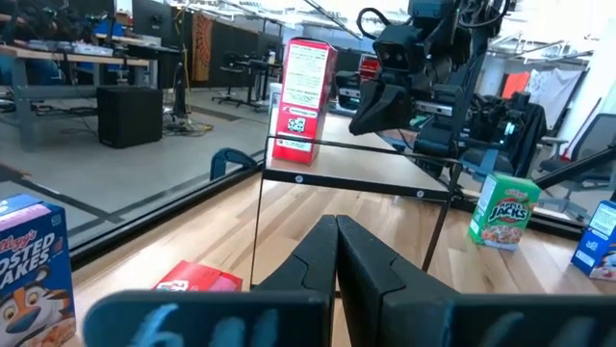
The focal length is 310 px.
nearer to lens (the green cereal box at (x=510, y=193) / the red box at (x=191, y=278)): red box
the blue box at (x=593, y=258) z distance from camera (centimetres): 50.3
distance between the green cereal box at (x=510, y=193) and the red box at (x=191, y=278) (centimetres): 54.0
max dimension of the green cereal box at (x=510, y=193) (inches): 5.0
